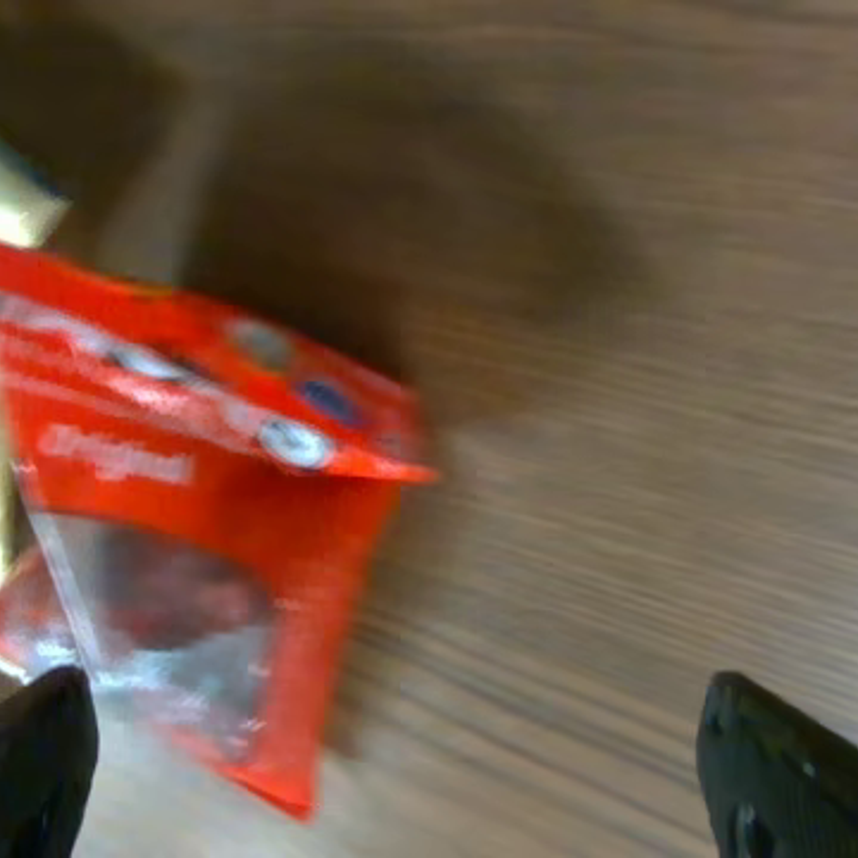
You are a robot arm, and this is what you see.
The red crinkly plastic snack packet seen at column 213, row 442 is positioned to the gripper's left.
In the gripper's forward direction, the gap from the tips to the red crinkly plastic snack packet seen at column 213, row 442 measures 8 cm.
